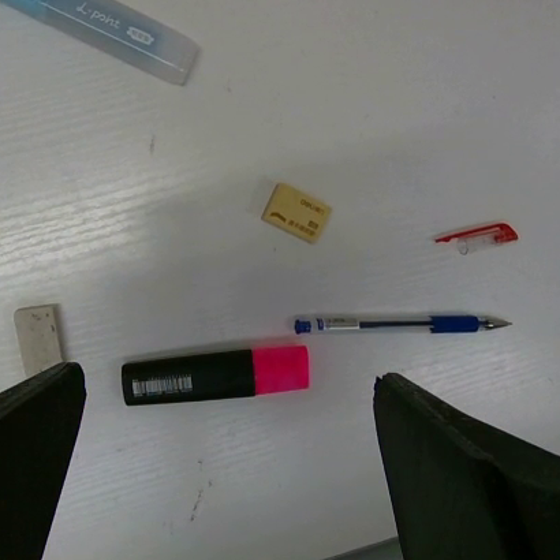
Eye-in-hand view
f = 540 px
Measured along the approach axis, the fingertips are short of the tan eraser by 0.15 meters.
The side offset from the fingertips to the pale grey block works out to 0.10 meters to the left.
The z-distance from the camera to the long blue strip is 0.26 meters.
The thin blue pen sits 0.20 meters from the gripper's fingertips.
The axial distance from the jaws to the pink-black highlighter is 0.08 meters.
